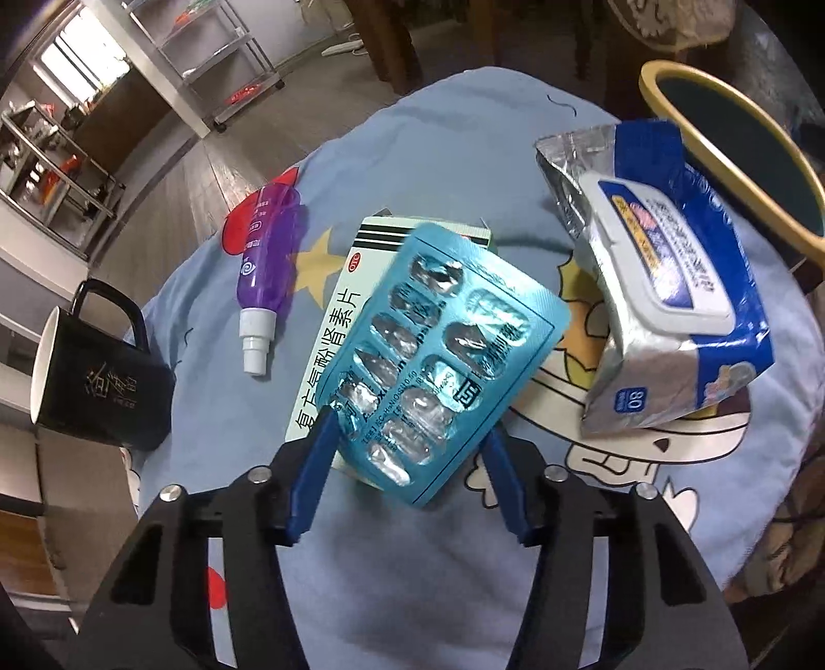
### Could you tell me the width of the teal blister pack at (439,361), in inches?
2.5

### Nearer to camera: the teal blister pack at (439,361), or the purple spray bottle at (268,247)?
teal blister pack

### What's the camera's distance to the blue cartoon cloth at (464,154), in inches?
7.4

